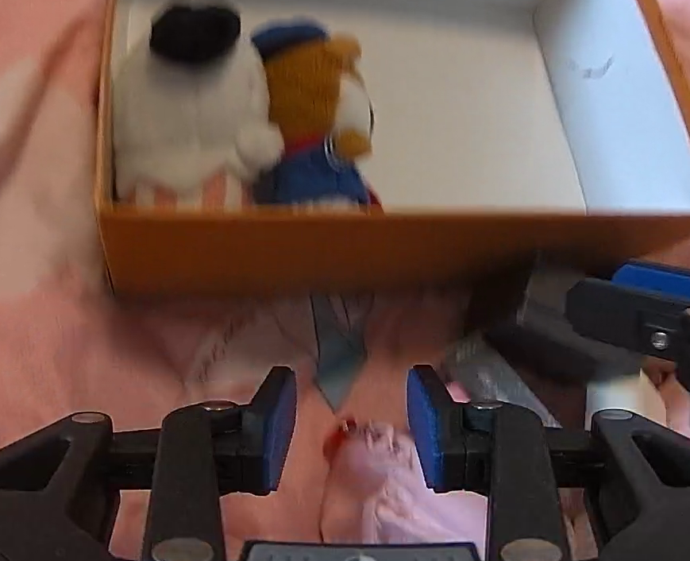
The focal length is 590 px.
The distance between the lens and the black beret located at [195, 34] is 0.18 m.
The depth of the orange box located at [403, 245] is 0.21 m.
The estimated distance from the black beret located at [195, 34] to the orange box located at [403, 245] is 0.10 m.
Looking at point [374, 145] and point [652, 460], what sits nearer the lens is point [652, 460].
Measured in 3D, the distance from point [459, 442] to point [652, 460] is 0.03 m.
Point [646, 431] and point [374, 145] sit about 0.25 m from each other.
